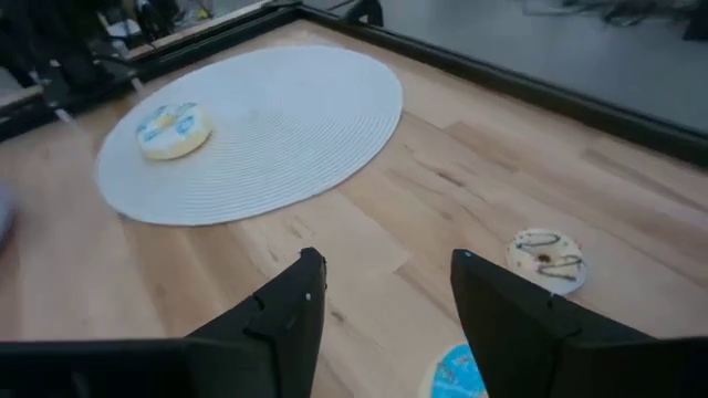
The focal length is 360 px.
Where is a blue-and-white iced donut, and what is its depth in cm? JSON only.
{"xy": [175, 131], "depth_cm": 38.4}
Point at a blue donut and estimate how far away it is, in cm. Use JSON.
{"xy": [459, 370], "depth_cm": 18.1}
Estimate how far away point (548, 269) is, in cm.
22.7
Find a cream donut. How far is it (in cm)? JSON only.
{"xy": [544, 260], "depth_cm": 23.2}
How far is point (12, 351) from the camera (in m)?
0.03
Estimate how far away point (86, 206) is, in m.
0.36
